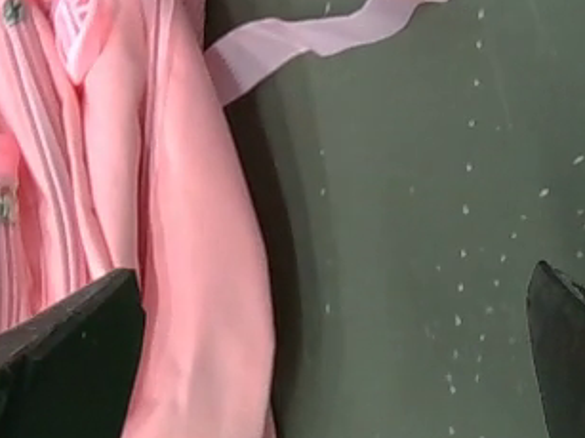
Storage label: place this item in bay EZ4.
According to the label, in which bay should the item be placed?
Bay EZ4
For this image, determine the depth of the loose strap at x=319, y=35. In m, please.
0.298
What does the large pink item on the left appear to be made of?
Smooth woven fabric
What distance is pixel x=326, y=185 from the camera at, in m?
0.312
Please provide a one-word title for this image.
Pink
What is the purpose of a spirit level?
A spirit level is used to check whether a surface is perfectly horizontal or vertical.
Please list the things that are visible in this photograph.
The photograph shows a pink zippered fabric item, a pale pink strap, a dark speckled surface and two dark gripper fingers.
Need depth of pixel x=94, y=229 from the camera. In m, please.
0.307
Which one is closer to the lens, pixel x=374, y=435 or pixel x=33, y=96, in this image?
pixel x=374, y=435
